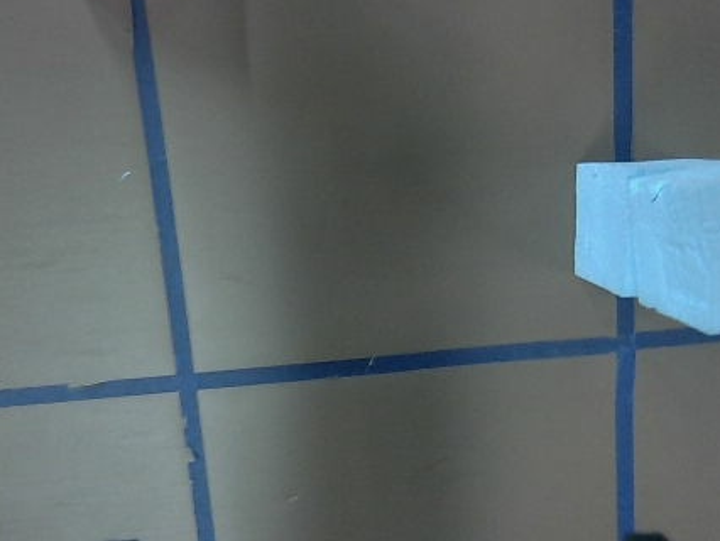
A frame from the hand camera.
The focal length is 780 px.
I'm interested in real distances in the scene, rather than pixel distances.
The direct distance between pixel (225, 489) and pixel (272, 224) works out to 15.2 cm.
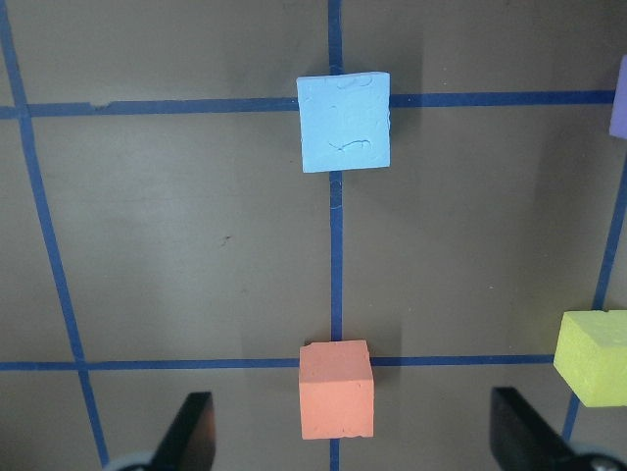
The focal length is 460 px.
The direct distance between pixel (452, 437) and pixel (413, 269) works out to 19.8 cm.
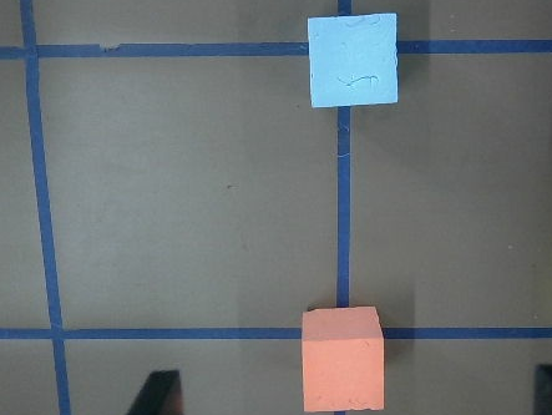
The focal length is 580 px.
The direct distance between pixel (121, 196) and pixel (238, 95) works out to 12.8 cm.
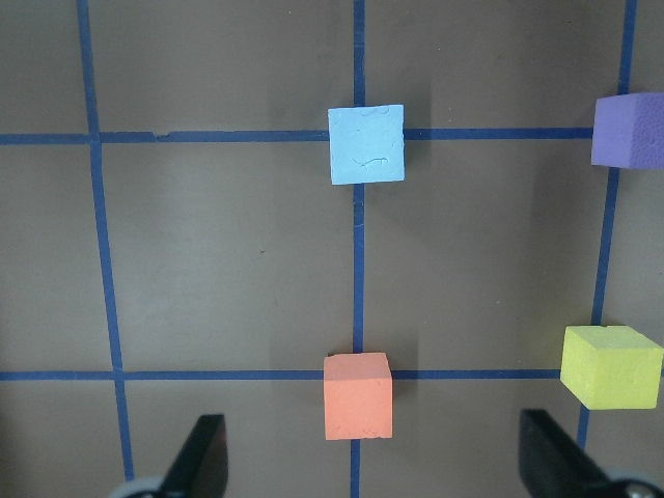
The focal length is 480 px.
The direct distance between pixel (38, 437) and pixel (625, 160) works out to 62.9 cm.
